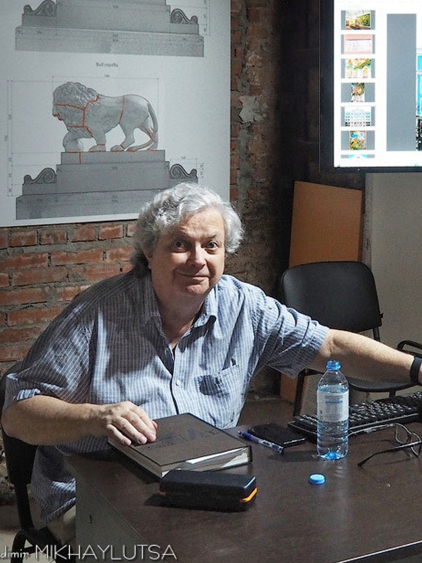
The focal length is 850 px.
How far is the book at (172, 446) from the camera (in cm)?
176.7
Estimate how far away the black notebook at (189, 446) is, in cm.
176.7
